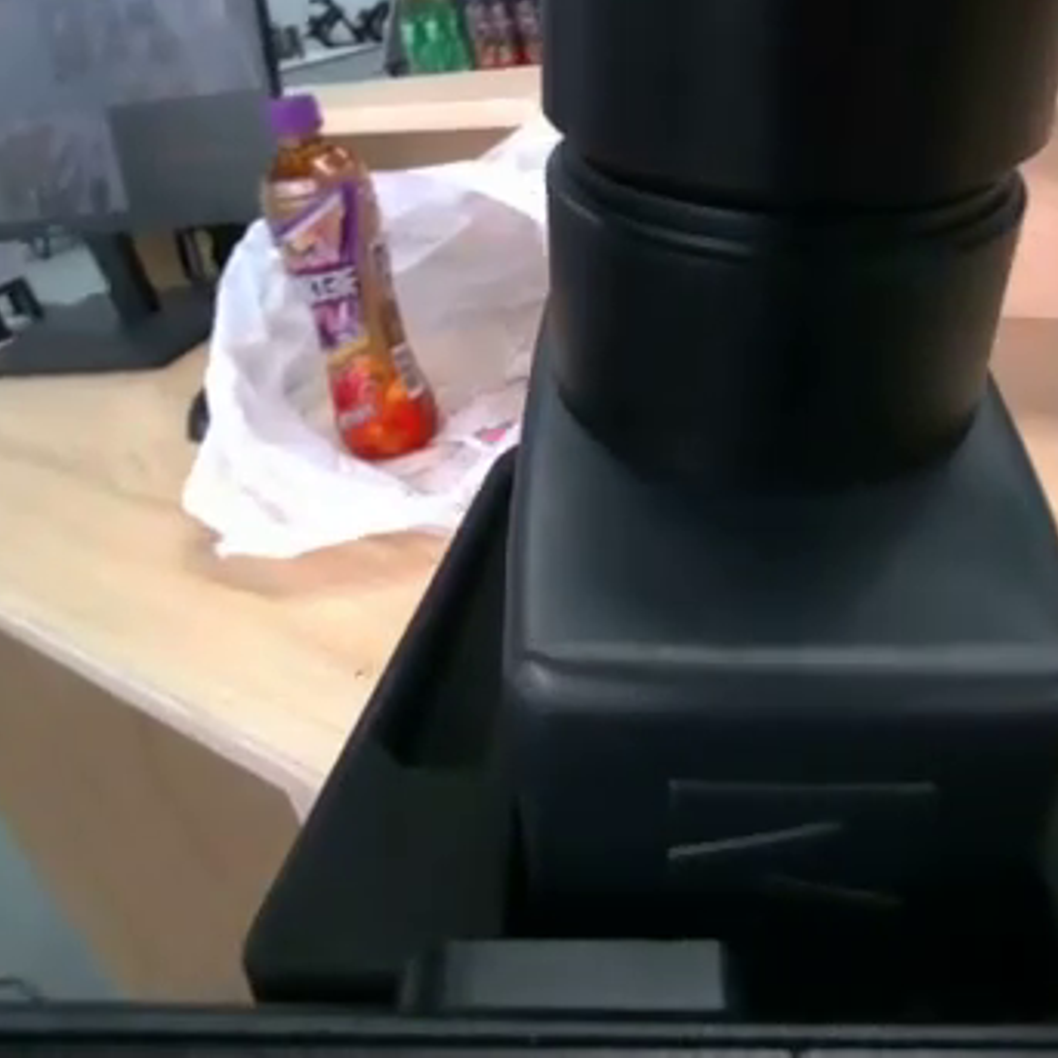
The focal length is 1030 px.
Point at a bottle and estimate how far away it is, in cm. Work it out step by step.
Position in the image: (322, 208)
Endpoints: (288, 96), (391, 454)
Size in pixels = sqrt((391 - 288)**2 + (454 - 96)**2) = 373 px
Physical size ~ 22.6 cm
Distance = focal length * physical size / size in pixels = 1030 * 22.6 / 373 = 62.4 cm
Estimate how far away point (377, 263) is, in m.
0.64
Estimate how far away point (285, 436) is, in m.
0.67
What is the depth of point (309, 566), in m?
0.60
